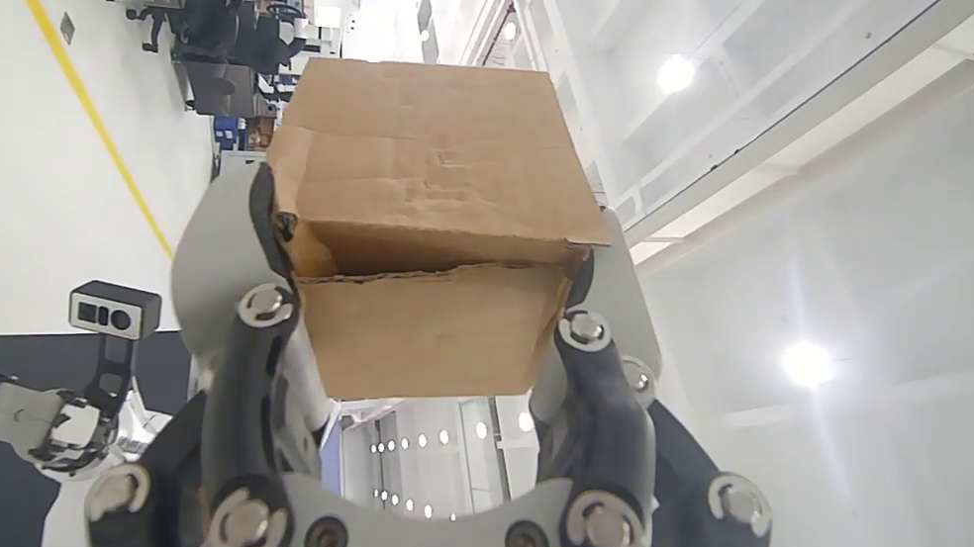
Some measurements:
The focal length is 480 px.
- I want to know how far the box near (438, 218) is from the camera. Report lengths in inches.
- 4.0 inches
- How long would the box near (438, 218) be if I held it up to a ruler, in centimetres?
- 10.4 centimetres
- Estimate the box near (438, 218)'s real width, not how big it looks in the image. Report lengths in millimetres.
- 71 millimetres
